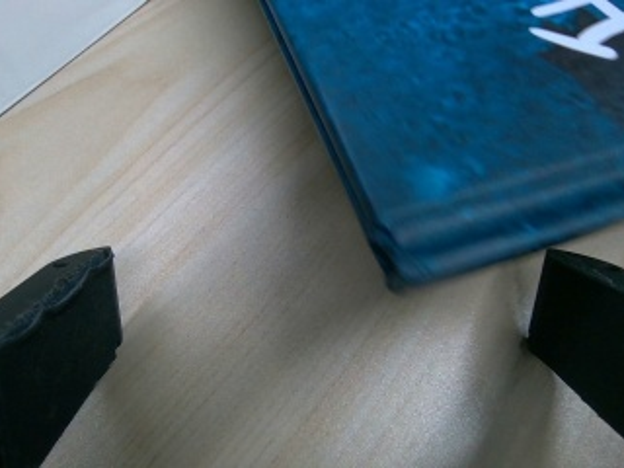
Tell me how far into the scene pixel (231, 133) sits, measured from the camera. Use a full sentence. Relative to the camera, pixel (231, 133) sits at a depth of 0.122 m.
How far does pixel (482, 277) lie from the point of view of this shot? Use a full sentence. As far as I can tell, pixel (482, 277) is 0.106 m from the camera.
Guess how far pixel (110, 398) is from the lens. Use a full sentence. From the viewpoint of this photo, pixel (110, 398) is 0.088 m away.
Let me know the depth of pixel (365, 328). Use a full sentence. The picture puts pixel (365, 328) at a depth of 0.099 m.
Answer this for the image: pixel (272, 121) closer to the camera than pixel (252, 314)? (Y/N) N
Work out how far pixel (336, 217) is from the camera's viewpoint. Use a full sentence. Seen from the camera, pixel (336, 217) lies at a depth of 0.112 m.
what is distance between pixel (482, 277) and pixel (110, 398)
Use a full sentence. As the crow flies, pixel (482, 277) to pixel (110, 398) is 0.090 m.
